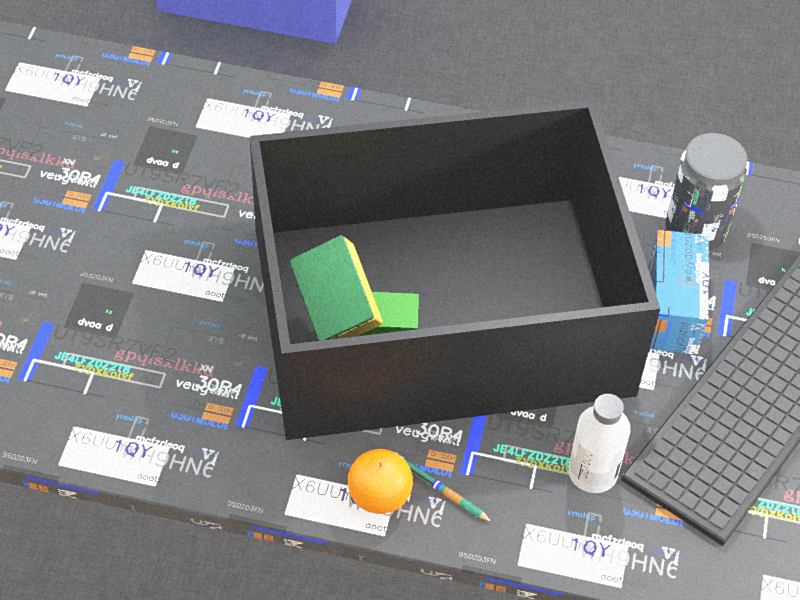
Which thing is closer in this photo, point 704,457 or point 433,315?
point 704,457

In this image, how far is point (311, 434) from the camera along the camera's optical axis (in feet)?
5.986

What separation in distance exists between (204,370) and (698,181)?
60.7 centimetres

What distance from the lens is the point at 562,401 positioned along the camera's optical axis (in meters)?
1.855

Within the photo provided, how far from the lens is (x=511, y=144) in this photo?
1934 mm

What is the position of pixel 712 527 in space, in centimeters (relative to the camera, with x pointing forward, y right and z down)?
(176.1, 33.3, 24.2)

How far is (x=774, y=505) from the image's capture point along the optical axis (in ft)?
5.891

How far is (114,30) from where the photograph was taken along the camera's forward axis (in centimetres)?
345.8

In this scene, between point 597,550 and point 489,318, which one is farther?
point 489,318

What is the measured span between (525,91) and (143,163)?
1.476 meters

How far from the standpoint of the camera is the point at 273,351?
1883 mm

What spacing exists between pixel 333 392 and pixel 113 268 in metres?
0.358

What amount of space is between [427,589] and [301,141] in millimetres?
1086

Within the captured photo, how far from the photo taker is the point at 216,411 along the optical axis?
72.64 inches

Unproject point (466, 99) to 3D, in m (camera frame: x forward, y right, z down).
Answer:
(3.372, 0.136, -0.409)

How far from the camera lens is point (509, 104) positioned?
3367 mm

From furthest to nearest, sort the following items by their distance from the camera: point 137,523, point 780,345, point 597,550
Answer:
1. point 137,523
2. point 780,345
3. point 597,550
